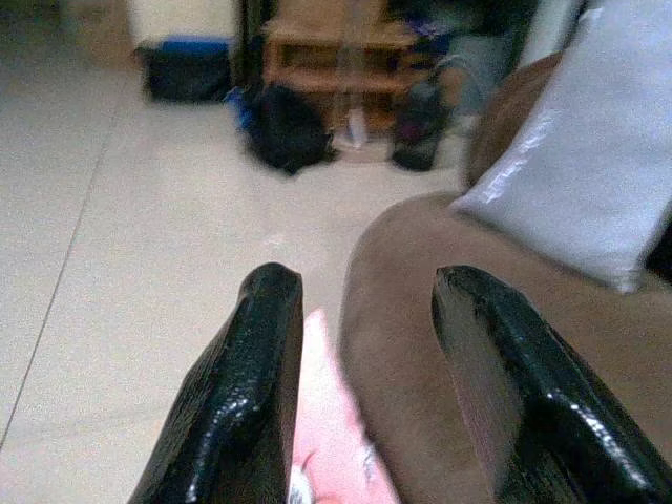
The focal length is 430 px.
Prompt: the spot at pixel <480, 301> vs the pink pillow seen at <336, 461>, which is further away
Response: The farther one is the pink pillow seen at <336, 461>.

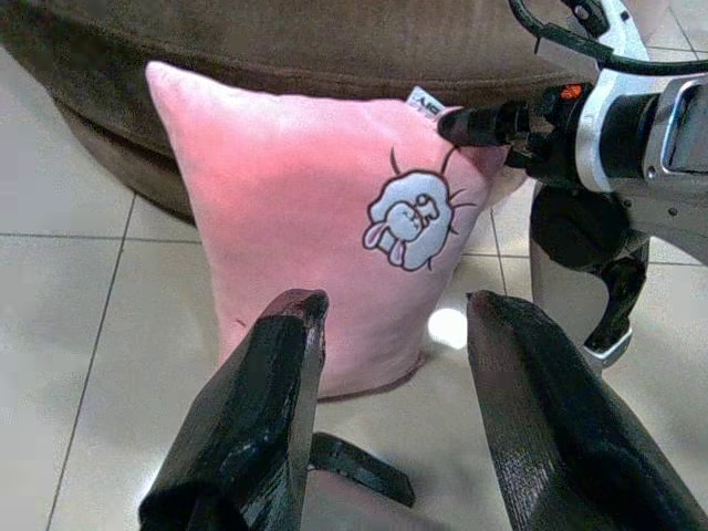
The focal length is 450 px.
Prompt: the pillow seen at <322, 220> vs the spot at pixel <232, 333>, which is further away
Response: The farther one is the spot at pixel <232, 333>.

